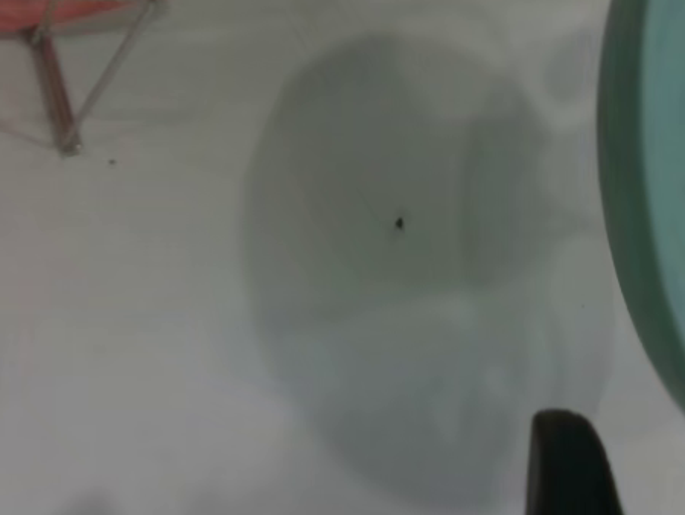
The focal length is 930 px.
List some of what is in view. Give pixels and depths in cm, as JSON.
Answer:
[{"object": "plate rack", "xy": [63, 70], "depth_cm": 31.6}]

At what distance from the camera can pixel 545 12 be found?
1.554ft

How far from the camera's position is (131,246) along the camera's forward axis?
12.34 inches

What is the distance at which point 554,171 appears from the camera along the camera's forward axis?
1.456 ft

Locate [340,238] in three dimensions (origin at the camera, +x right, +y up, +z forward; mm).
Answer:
(-1, 7, 362)

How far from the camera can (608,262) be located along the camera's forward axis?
1.470 feet

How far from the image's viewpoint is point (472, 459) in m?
0.369

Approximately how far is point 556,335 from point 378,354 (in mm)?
100

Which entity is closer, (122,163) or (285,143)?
(122,163)

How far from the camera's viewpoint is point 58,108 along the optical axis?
31.2 cm

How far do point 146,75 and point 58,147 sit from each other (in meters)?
0.045

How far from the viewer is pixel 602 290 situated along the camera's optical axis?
1.444 feet

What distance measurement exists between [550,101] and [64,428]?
11.17 inches

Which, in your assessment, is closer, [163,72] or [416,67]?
[163,72]

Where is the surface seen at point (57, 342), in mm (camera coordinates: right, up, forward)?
(-87, -26, 291)

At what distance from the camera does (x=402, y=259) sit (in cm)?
37.7

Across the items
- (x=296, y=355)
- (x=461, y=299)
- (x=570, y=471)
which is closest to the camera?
(x=570, y=471)

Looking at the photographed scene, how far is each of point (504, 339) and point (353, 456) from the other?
0.095 metres
